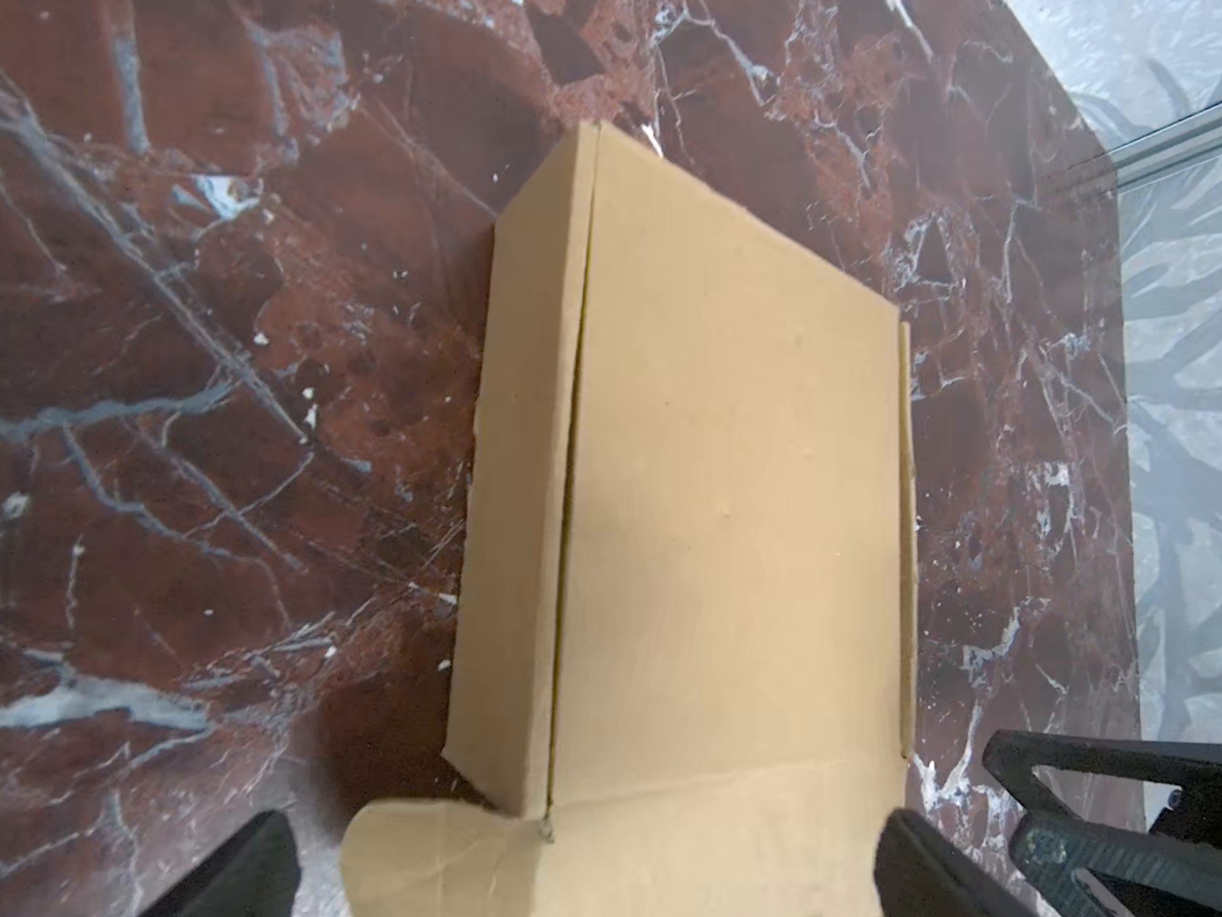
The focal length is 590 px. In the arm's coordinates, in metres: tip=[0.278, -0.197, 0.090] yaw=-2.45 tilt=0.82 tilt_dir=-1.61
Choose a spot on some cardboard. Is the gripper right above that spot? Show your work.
Cardboard: at (680, 688)
Spot straight below the gripper: (404, 740)
Gap right in the picture ≈ 0.052 m
Gap up in the picture ≈ 0.014 m
Picture right, in the arm's axes = (cos(yaw), sin(yaw)) = (cos(-2.45), sin(-2.45)) = (-0.770, -0.638)
Picture up, in the arm's axes = (-sin(yaw), cos(yaw)) = (0.638, -0.770)
Move = gap right × picture right + gap up × picture up = 0.052 × (-0.770, -0.638) + 0.014 × (0.638, -0.770) = (-0.031, -0.044) m
Target = tip + move = (0.278, -0.197) + (-0.031, -0.044) = (0.247, -0.241) m
Length of the move = √((-0.031)² + (-0.044)²) = 0.054 m
Lined up (within 0.02 m)? 0.054 ≥ 0.02, so no
